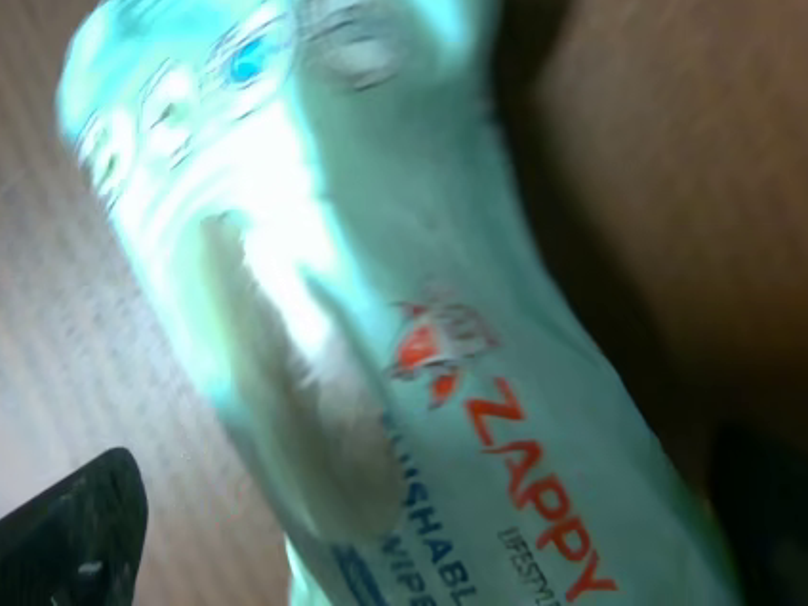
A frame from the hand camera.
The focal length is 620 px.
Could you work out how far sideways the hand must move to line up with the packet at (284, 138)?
14 mm to the left.
